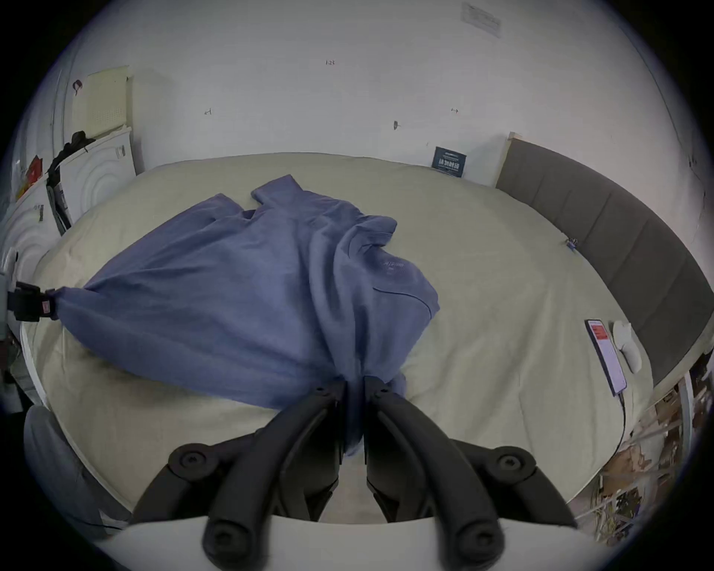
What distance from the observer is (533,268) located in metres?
0.312

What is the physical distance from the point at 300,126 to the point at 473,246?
943 mm

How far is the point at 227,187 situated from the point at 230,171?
201 mm

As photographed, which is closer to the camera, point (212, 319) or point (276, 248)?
point (212, 319)

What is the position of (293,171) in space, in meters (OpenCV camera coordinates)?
(-0.187, -0.338, 0.546)

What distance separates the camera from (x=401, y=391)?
14.8 centimetres

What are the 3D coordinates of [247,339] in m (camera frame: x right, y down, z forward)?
(-0.092, 0.044, 0.158)

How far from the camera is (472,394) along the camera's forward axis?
155mm

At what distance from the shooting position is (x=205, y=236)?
0.759 feet

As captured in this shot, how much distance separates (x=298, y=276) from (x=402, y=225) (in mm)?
219

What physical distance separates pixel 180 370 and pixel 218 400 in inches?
1.68

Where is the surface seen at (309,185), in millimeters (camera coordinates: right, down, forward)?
(-110, -233, 447)

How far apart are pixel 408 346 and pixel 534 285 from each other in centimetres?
28.4

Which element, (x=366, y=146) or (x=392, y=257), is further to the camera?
(x=366, y=146)

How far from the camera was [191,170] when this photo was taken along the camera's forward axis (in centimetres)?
60.8

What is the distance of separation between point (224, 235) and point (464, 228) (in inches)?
16.49

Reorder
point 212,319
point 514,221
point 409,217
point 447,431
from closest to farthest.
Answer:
1. point 447,431
2. point 212,319
3. point 409,217
4. point 514,221

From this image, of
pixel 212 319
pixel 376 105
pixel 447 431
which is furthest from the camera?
pixel 376 105

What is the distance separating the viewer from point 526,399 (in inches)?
5.83

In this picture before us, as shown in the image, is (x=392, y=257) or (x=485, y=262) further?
(x=485, y=262)

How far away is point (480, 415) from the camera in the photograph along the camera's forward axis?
0.459 feet

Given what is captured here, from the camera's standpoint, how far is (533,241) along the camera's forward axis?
39.5cm

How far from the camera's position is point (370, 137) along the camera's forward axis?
839mm
